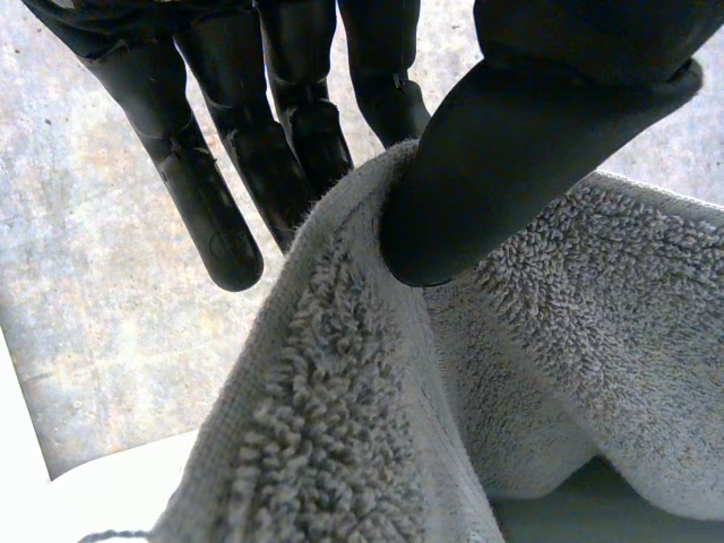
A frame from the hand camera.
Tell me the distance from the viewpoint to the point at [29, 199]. 59.4 centimetres.
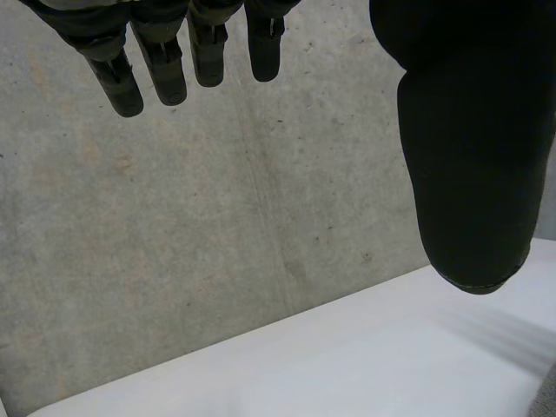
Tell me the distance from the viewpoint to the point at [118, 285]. 66.9 centimetres.
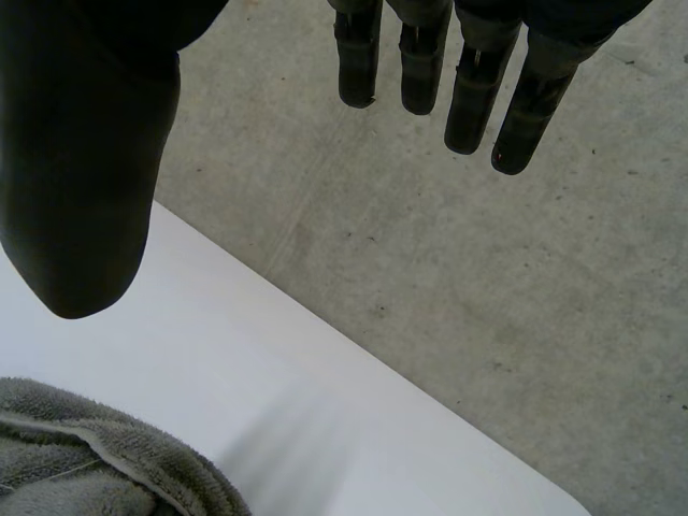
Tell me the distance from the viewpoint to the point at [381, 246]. 69.8 centimetres.
